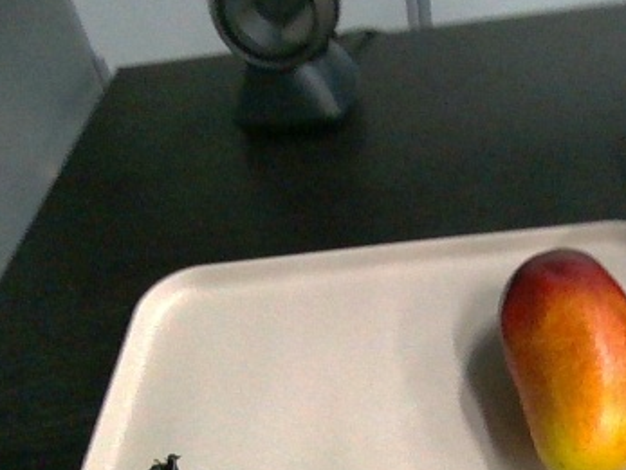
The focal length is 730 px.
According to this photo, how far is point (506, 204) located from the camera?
1.471ft

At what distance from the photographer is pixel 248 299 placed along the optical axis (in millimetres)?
428

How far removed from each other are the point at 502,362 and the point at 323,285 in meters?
0.121

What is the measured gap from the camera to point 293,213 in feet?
1.605

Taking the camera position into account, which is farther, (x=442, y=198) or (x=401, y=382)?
(x=442, y=198)

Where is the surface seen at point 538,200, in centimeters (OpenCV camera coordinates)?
(14.1, -2.2, 44.4)

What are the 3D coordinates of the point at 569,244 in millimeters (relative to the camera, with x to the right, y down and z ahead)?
(146, 5, 400)

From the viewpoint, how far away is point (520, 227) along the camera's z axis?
1.400ft

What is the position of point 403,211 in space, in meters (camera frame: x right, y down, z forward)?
(0.059, -0.015, 0.466)

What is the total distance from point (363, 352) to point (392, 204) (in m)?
0.130

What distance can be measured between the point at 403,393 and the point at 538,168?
0.204m

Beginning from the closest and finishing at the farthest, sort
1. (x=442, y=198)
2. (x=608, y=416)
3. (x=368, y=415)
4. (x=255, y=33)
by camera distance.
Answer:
(x=608, y=416), (x=368, y=415), (x=442, y=198), (x=255, y=33)

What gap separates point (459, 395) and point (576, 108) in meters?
0.279

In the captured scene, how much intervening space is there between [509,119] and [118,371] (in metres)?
0.322

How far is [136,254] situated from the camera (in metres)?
0.489

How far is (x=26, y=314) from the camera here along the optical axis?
0.465 meters

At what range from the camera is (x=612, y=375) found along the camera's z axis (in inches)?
10.68

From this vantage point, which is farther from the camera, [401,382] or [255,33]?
[255,33]

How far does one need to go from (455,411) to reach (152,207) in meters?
0.284

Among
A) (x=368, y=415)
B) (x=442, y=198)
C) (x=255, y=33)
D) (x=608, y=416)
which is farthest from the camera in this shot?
(x=255, y=33)

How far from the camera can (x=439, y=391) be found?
343 mm

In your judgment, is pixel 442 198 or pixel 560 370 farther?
pixel 442 198

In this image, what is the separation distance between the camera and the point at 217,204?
515 millimetres
